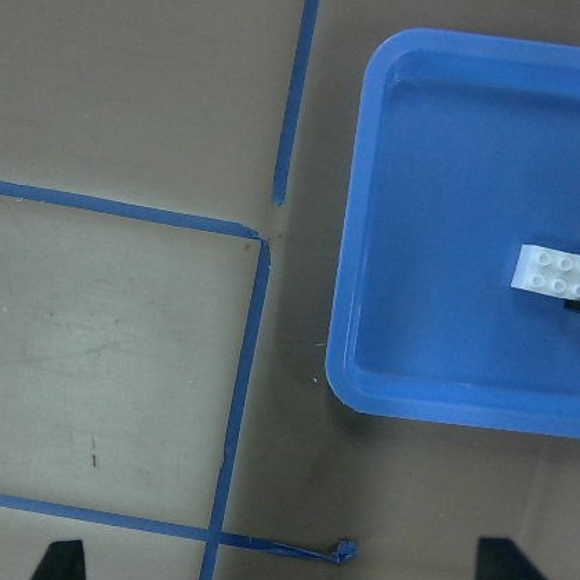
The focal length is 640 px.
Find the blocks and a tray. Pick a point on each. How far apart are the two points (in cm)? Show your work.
Blocks: at (562, 272), depth ≈ 45.5 cm
Tray: at (479, 403), depth ≈ 46.7 cm
Gap in the image plane ≈ 11.0 cm
Depth gap = 46.7 − 45.5 = 1.2 cm
Distance = √(gap in the image plane² + depth gap²) = √(11.0² + 1.2²) = 11.1 cm
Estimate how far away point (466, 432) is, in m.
0.492
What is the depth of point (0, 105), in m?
0.466
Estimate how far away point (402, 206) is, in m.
0.470
